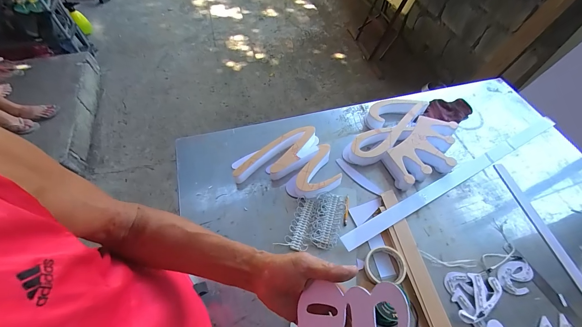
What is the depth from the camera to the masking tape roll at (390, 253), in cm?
62.2
